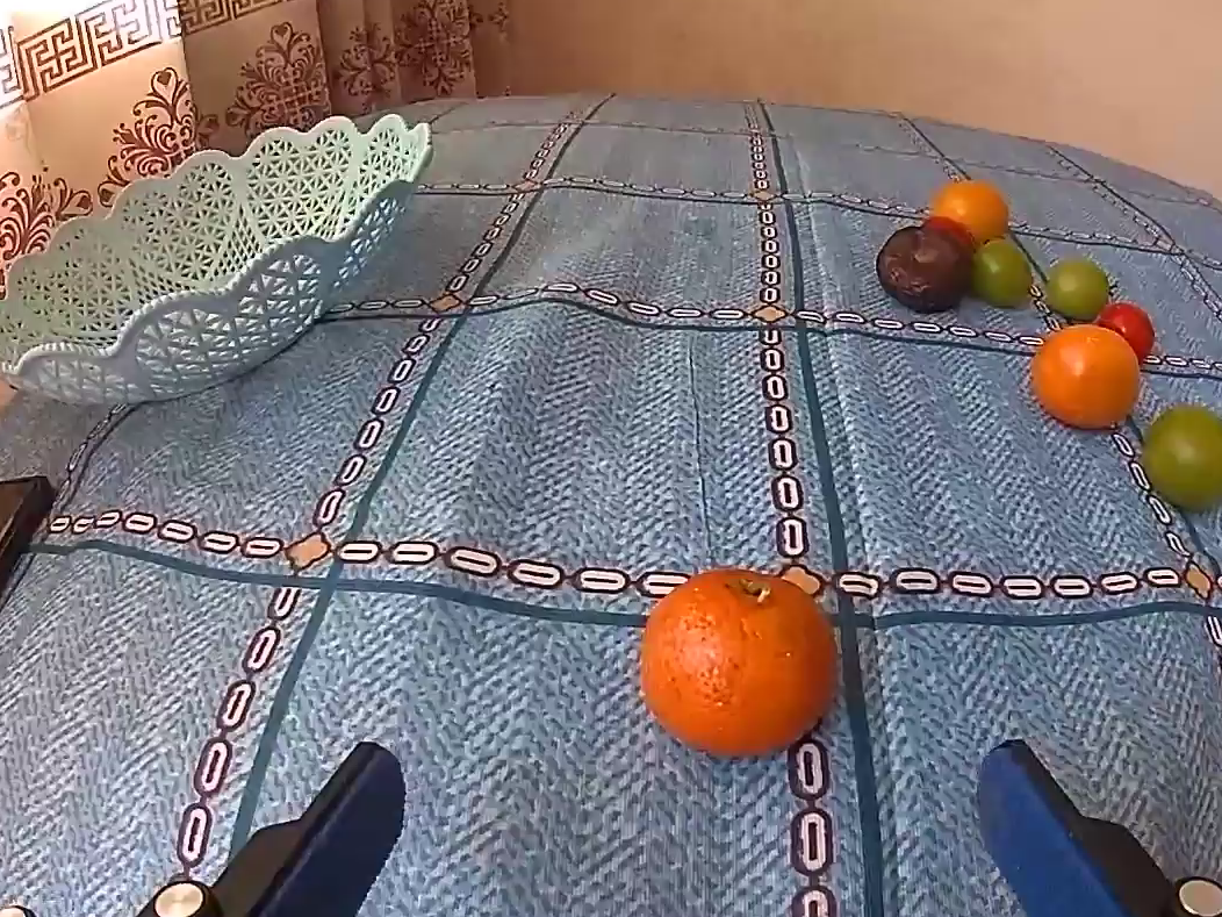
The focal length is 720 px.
In reality, the orange @ 734,646 is 3.7 cm wide.
Of the orange @ 734,646 and the dark brown fruit @ 921,263, the more remote from the camera is the dark brown fruit.
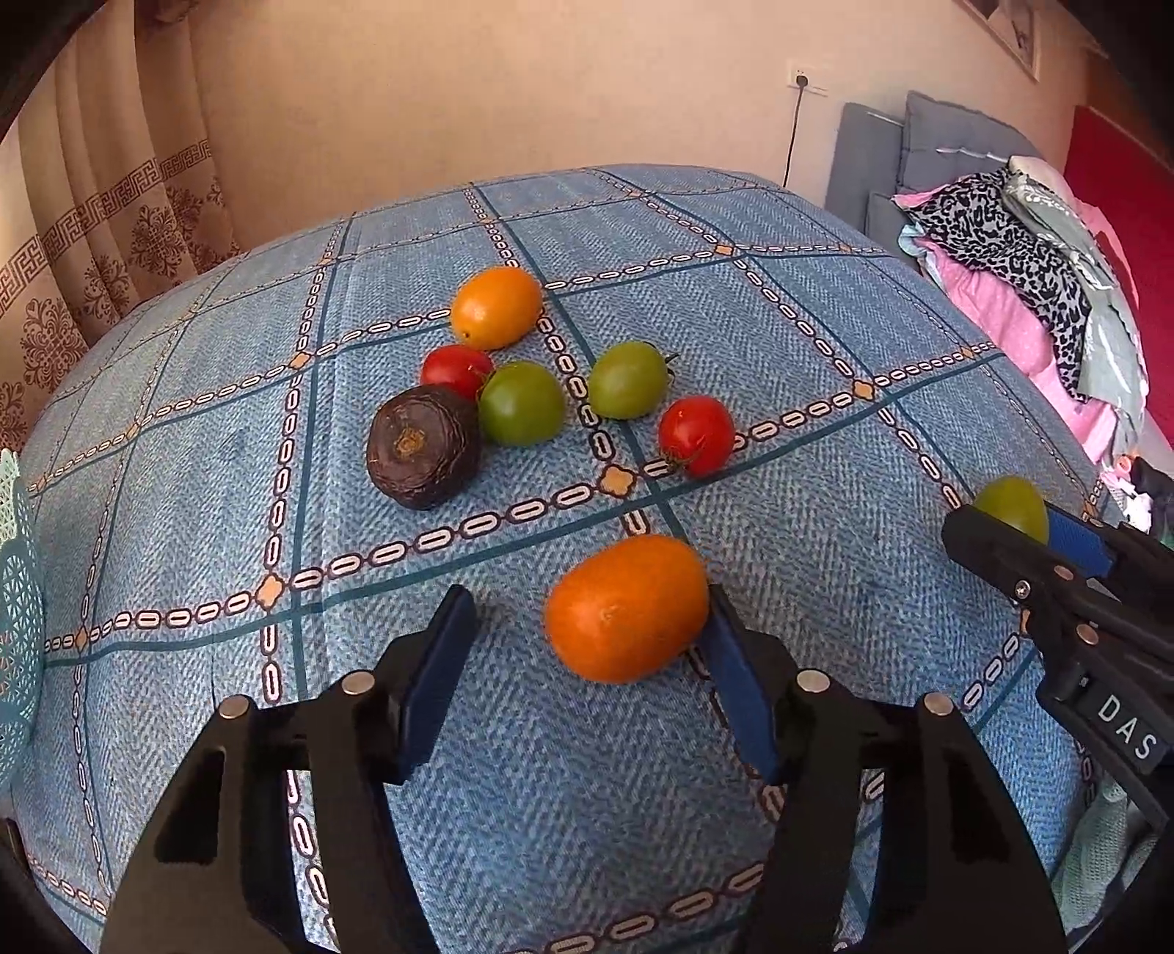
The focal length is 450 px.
In reality, the green tomato @ 523,409 is 2.9 cm wide.
Of the dark brown fruit @ 425,435 and the orange fruit @ 633,604, the more remote from the camera is the dark brown fruit.
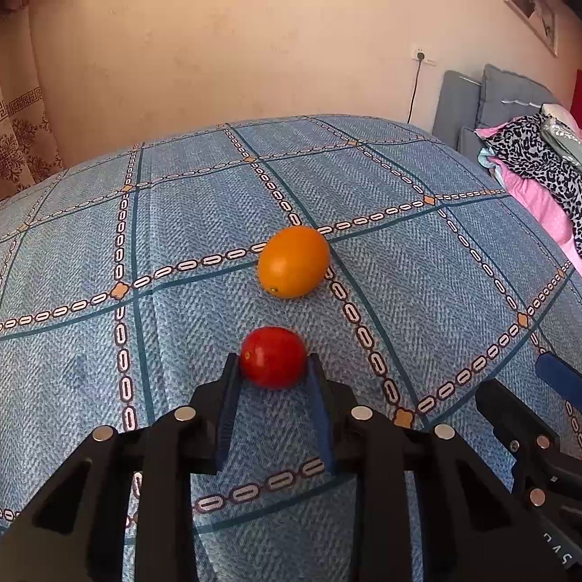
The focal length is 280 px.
In reality, the red tomato @ 272,358 is 2.7 cm wide.
Of the red tomato @ 272,358 and the orange fruit @ 295,257, the more remote from the camera is the orange fruit.
